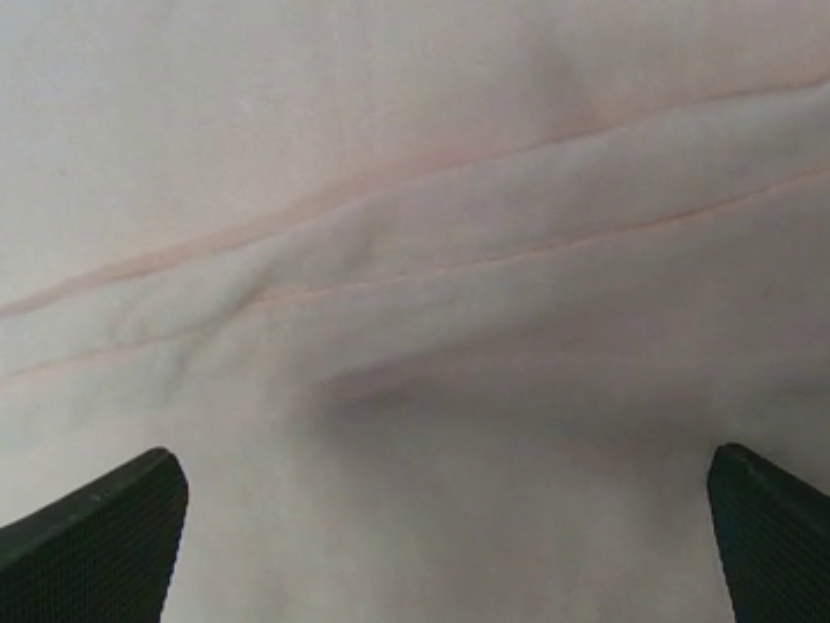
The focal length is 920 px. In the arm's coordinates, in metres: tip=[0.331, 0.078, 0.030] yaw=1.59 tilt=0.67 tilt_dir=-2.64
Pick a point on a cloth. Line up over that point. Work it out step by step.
Cloth: pixel (449, 159)
Where the gripper would land: (476, 433)
Gap right in the image: about -0.004 m
Gap up in the image: about 0.048 m
Image right, in the arm's axes = (cos(yaw), sin(yaw)) = (cos(1.59), sin(1.59)) = (-0.019, 1.000)
Image up, in the arm's axes = (-sin(yaw), cos(yaw)) = (-1.000, -0.019)
Move = gap right * image right + gap up * image up = -0.004 * (-0.019, 1.000) + 0.048 * (-1.000, -0.019) = (-0.048, -0.005) m
Goal = tip + move = (0.331, 0.078) + (-0.048, -0.005) = (0.283, 0.073) m
Length of the move = sqrt((-0.048)^2 + (-0.005)^2) = 0.048 m
Lined up before the move (within 0.02 m)? 0.048 >= 0.02, so no
